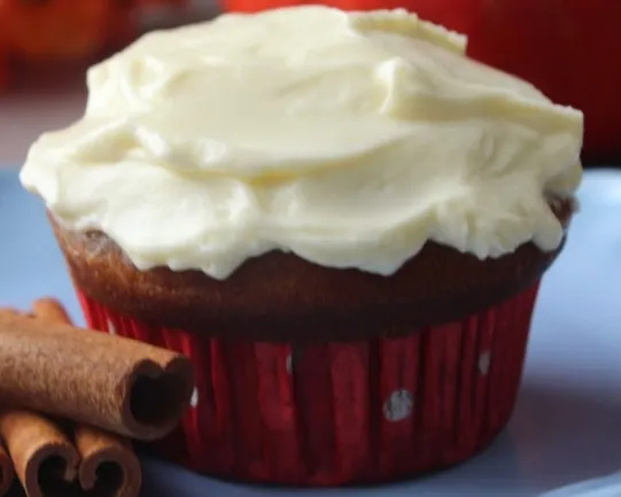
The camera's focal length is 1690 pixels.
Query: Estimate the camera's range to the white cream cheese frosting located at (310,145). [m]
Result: ~0.222 meters
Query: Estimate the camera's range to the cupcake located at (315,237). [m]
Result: ~0.214 meters
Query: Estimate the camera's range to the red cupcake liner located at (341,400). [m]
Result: ~0.229 meters
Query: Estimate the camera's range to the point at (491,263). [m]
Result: ~0.223 meters
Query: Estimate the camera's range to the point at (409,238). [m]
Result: ~0.216 meters
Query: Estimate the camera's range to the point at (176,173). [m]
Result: ~0.224 meters
